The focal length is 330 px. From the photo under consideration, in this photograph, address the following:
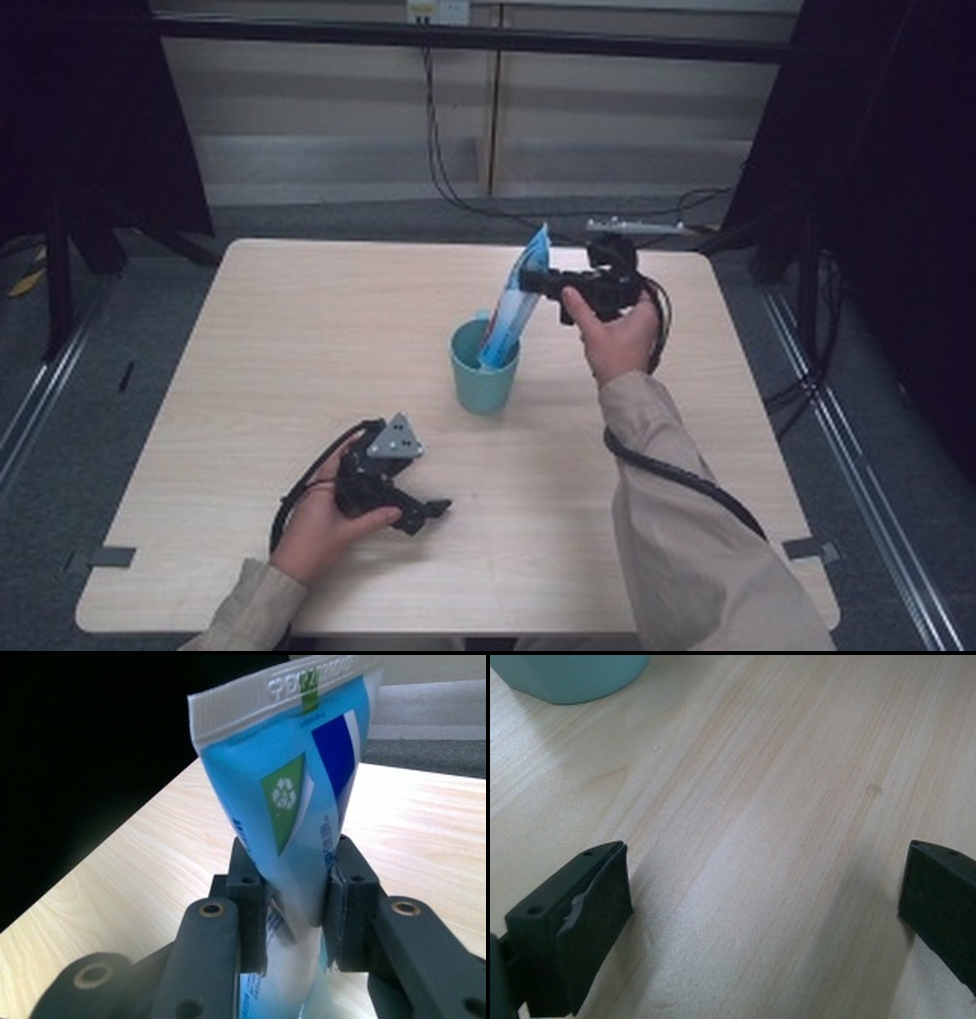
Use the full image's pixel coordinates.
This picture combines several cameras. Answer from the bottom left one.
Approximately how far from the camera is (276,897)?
0.084 m

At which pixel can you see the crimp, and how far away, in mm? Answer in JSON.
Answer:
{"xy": [296, 678], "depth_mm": 61}

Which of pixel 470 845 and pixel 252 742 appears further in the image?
pixel 470 845

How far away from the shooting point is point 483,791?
1.022ft

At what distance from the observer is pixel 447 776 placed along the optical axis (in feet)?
1.125

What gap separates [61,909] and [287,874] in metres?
0.465

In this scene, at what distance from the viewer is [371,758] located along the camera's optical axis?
1476mm

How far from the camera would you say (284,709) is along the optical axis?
0.202ft

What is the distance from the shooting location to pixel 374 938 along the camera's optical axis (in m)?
0.076

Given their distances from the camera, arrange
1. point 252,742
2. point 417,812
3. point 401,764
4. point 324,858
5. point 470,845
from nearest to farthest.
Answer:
point 252,742 → point 324,858 → point 470,845 → point 417,812 → point 401,764

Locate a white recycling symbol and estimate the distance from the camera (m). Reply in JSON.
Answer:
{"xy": [284, 793], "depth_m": 0.067}

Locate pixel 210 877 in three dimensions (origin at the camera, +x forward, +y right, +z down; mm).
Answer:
(383, -37, 46)

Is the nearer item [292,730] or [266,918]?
[292,730]

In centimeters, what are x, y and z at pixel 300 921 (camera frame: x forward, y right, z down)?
(8.8, 1.5, 2.3)

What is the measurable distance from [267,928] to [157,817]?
45.7cm

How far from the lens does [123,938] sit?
37.3 centimetres

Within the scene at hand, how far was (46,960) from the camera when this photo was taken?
39.8cm

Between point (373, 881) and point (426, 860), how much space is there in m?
0.251
